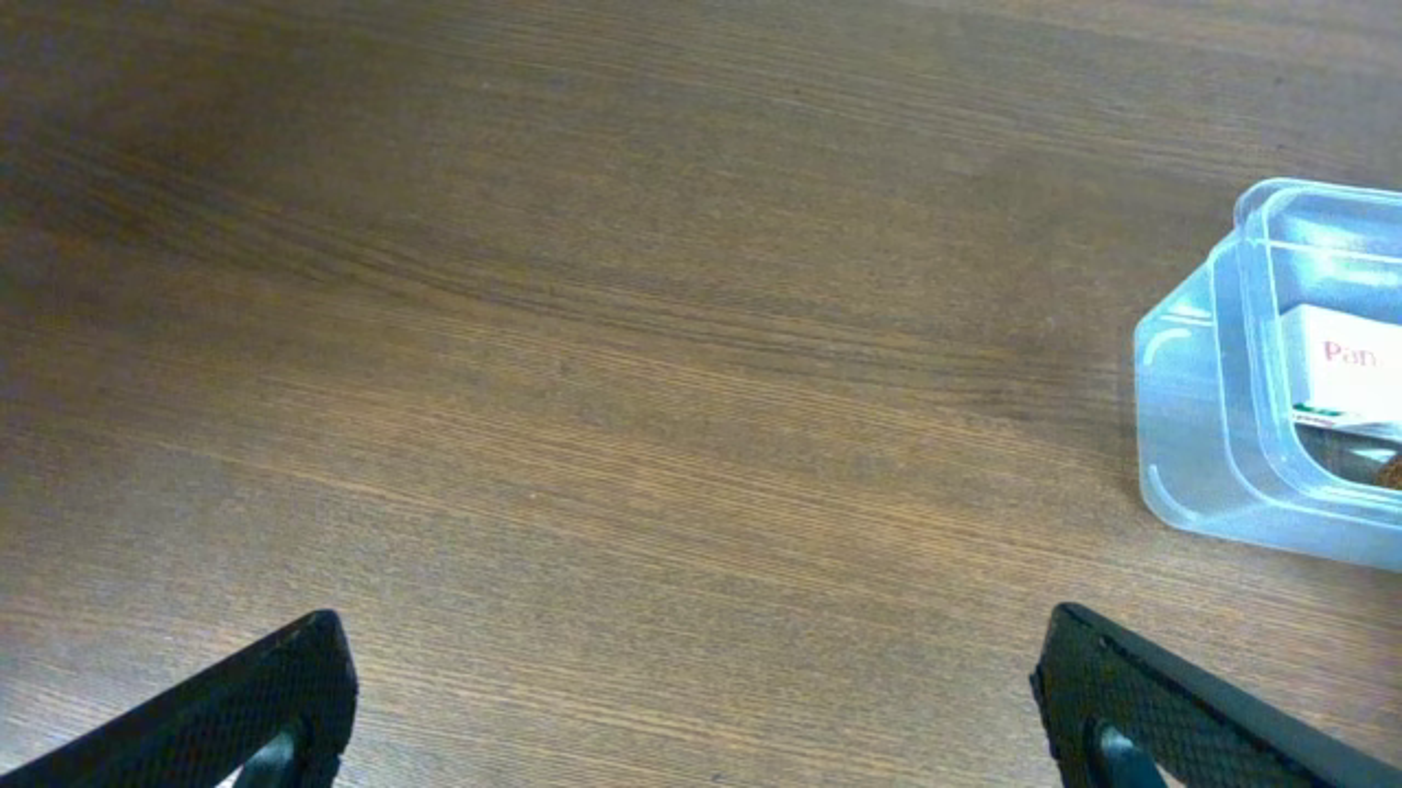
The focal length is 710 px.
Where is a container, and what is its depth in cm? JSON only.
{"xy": [1254, 478], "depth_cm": 26.2}
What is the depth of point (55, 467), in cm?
33.3
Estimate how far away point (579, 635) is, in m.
0.308
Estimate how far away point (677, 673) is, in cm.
30.3
